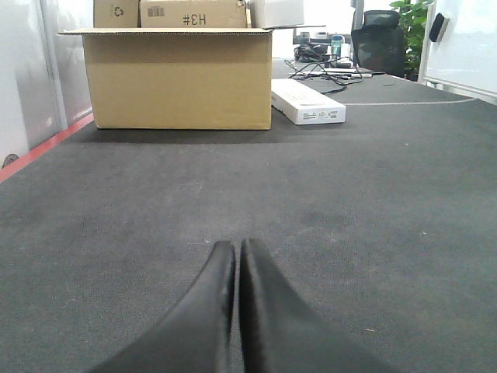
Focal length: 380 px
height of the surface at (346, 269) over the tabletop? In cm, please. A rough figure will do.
0 centimetres.

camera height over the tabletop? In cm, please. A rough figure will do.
25 centimetres.

